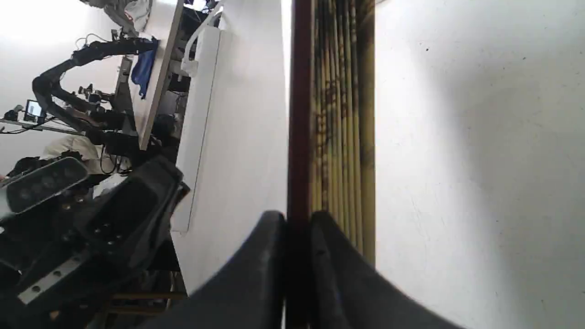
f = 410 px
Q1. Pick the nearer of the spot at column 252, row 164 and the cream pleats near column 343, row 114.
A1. cream pleats near column 343, row 114

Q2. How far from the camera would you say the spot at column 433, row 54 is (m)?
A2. 0.296

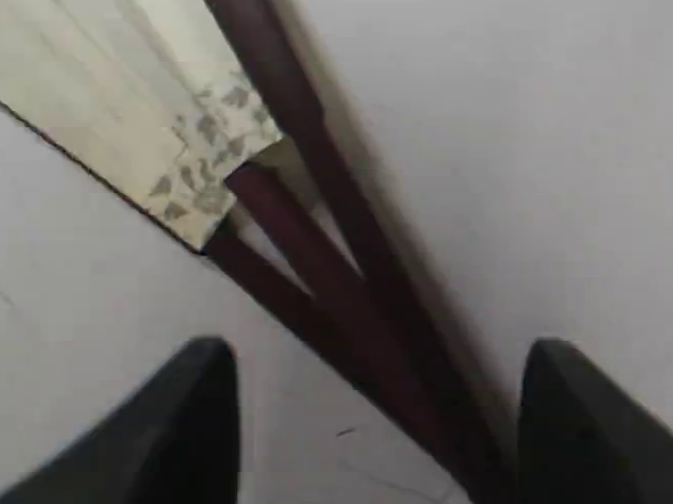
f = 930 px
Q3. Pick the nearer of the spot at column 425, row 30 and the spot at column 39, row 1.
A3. spot at column 425, row 30

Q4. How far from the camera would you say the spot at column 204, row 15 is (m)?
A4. 0.264

